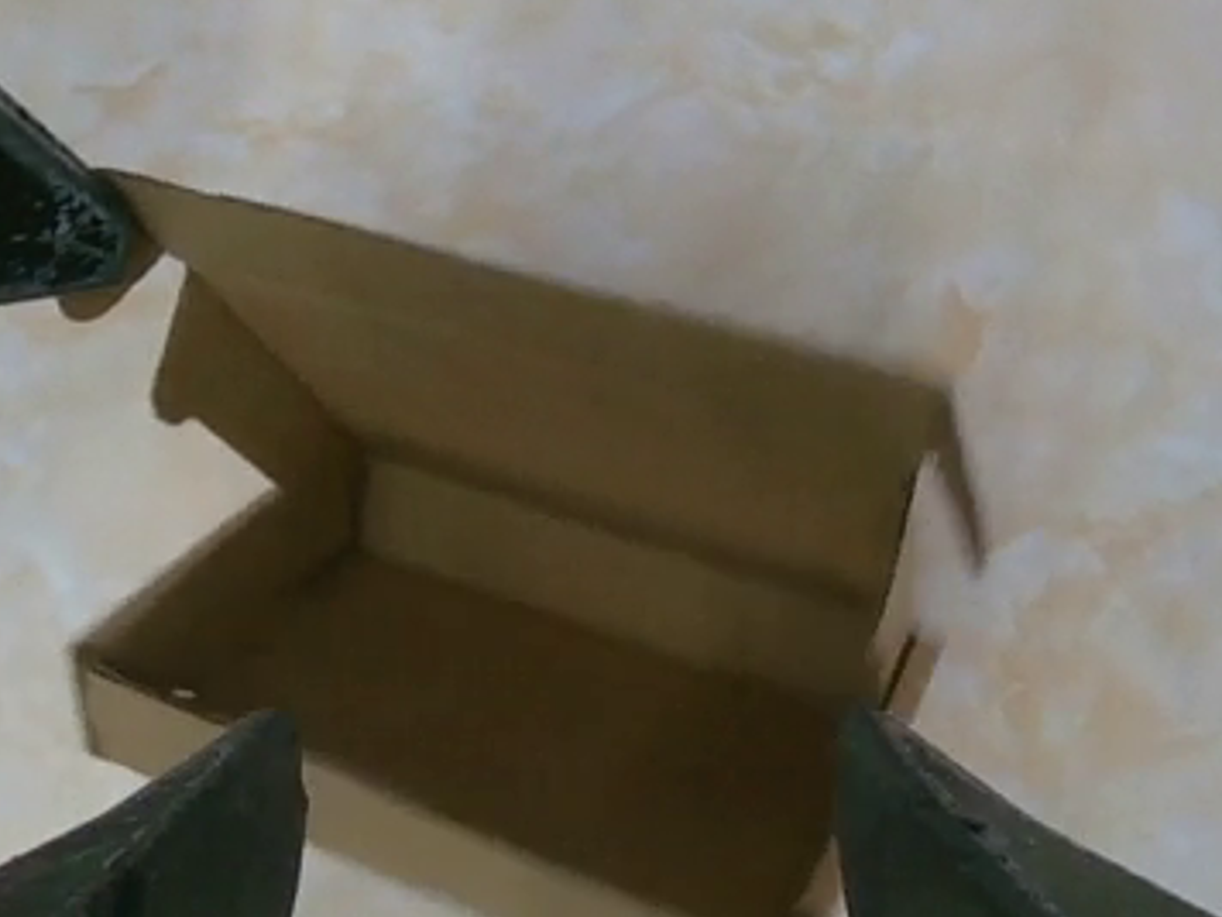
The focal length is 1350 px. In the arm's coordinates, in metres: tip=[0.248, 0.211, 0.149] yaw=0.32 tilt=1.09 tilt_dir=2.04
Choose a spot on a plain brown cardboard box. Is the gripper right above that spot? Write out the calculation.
Plain brown cardboard box: at (561, 599)
Going straight down, the gripper lands at: (722, 773)
Offset right in the picture ≈ -0.035 m
Offset up in the picture ≈ 0.036 m
Picture right, in the arm's axes = (cos(yaw), sin(yaw)) = (cos(0.32), sin(0.32)) = (0.949, 0.315)
Picture up, in the arm's axes = (-sin(yaw), cos(yaw)) = (-0.315, 0.949)
Move = offset right × picture right + offset up × picture up = -0.035 × (0.949, 0.315) + 0.036 × (-0.315, 0.949) = (-0.045, 0.023) m
Goal = tip + move = (0.248, 0.211) + (-0.045, 0.023) = (0.203, 0.234) m
Length of the move = √((-0.045)² + 0.023²) = 0.051 m
Lined up (within 0.02 m)? 0.051 ≥ 0.02, so no
